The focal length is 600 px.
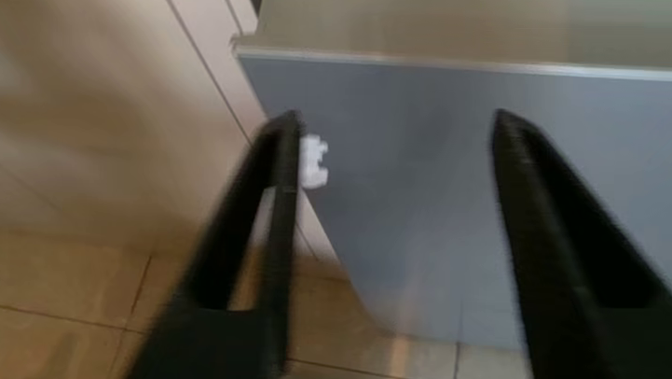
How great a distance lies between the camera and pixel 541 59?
1.023ft

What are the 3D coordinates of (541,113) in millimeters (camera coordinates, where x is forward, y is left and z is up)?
(345, -120, 45)

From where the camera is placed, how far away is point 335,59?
33.4 cm

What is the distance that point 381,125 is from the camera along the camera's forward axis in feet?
1.284

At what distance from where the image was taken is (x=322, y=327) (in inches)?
42.43

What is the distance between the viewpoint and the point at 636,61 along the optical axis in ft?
0.994

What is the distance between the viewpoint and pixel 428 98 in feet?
1.161

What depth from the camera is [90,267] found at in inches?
47.67

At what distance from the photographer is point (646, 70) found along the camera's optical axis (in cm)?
30.1

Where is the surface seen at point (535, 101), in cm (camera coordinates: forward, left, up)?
(33.7, -11.3, 5.0)

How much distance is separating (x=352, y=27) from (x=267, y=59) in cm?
5.2

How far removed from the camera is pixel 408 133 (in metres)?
0.396

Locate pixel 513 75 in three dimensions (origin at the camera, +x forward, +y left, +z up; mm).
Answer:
(318, -95, 62)
